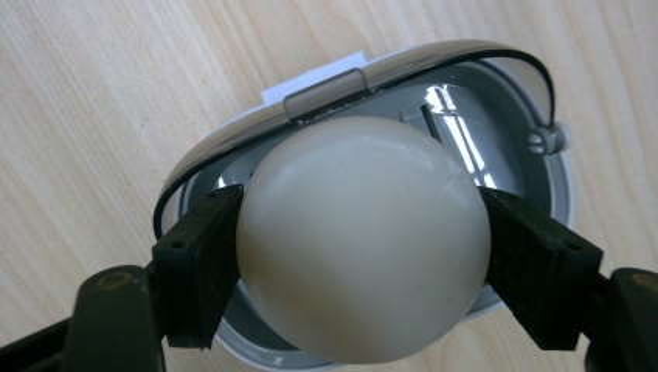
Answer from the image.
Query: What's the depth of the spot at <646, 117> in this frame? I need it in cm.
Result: 15.2 centimeters
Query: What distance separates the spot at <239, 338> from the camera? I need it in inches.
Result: 4.4 inches
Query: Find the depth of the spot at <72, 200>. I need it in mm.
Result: 151 millimeters
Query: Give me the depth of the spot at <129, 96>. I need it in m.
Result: 0.142 meters
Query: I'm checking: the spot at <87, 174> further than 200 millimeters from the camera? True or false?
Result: false
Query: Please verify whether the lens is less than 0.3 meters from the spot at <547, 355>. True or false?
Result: true
